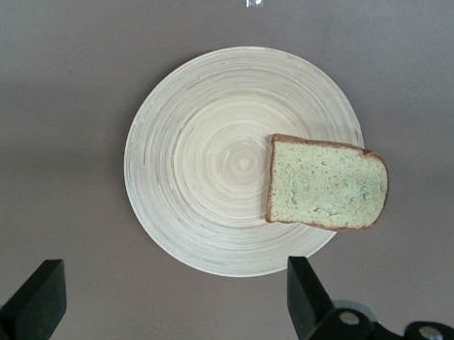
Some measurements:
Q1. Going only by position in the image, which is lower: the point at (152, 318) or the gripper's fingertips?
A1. The point at (152, 318) is lower in the image.

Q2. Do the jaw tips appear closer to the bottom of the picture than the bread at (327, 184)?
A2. Yes.

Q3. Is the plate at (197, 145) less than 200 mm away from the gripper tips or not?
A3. no

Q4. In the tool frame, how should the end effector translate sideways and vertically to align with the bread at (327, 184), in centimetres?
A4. You'd move 16.4 cm right and 3.9 cm down.

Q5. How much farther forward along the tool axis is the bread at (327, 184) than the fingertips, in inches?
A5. Around 11.7 in to go.

